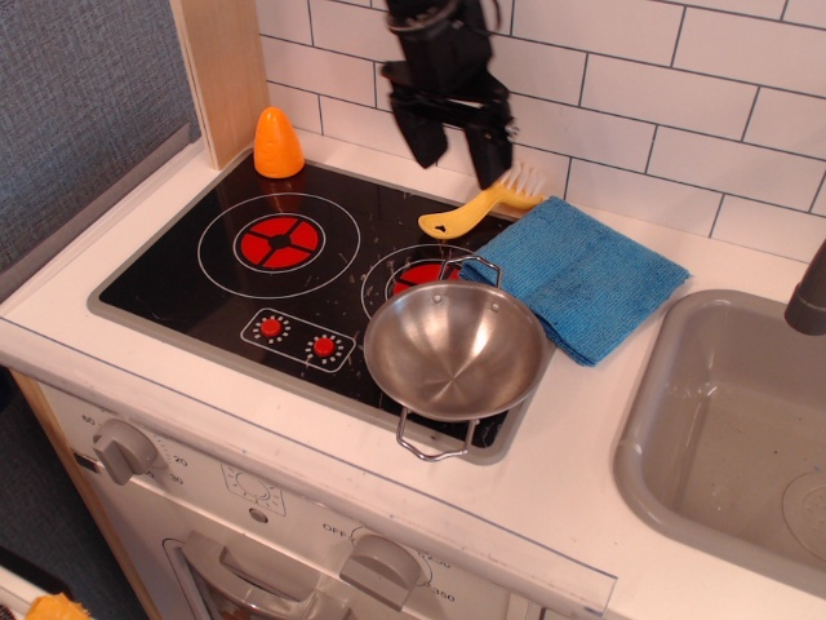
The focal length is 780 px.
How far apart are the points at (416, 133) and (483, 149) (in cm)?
6.6
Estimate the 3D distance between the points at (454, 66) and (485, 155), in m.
0.054
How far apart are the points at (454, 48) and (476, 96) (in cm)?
3.1
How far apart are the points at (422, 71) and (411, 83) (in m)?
0.022
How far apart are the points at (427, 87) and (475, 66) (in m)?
0.031
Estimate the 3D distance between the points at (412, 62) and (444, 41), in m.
0.025
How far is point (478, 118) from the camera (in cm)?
45.5
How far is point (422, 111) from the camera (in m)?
0.495
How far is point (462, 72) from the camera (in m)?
0.459
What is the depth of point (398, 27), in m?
0.430
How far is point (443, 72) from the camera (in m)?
0.448
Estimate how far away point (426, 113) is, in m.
0.493
